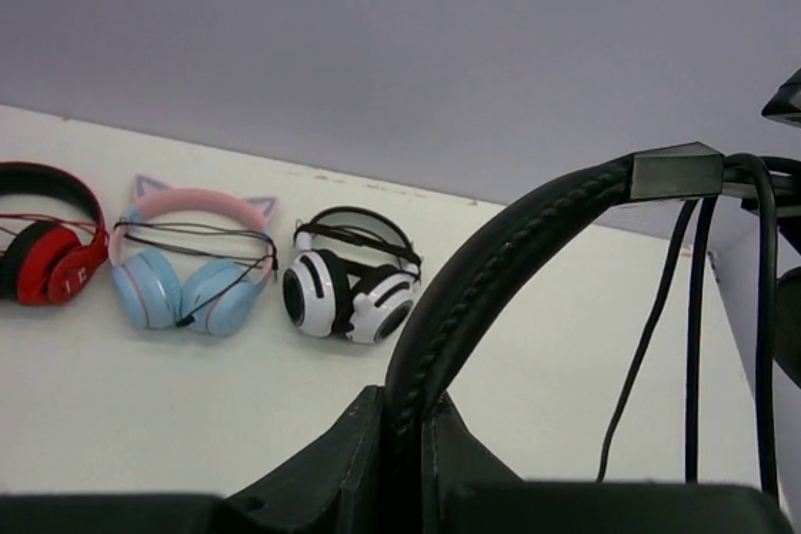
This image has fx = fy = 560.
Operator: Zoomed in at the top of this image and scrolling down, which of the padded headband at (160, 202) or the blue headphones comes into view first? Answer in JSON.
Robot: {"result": "the padded headband"}
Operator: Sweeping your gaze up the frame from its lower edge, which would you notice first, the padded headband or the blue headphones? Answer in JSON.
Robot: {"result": "the blue headphones"}
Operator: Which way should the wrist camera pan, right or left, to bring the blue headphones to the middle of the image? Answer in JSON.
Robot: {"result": "left"}
